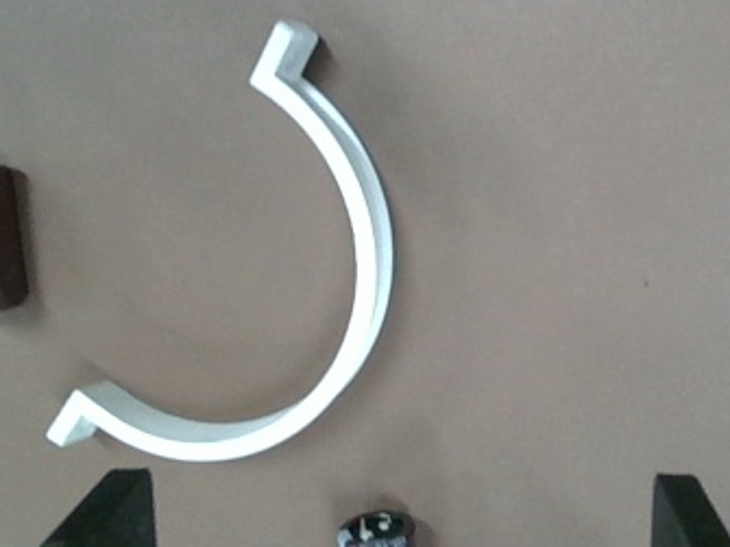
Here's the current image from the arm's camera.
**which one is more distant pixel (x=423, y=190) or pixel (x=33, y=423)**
It's pixel (x=33, y=423).

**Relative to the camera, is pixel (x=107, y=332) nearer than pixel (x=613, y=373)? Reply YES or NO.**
NO.

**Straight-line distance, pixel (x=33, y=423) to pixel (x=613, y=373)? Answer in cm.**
Approximately 25.8 cm.

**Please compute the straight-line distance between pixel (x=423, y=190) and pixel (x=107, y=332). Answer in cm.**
Approximately 15.5 cm.

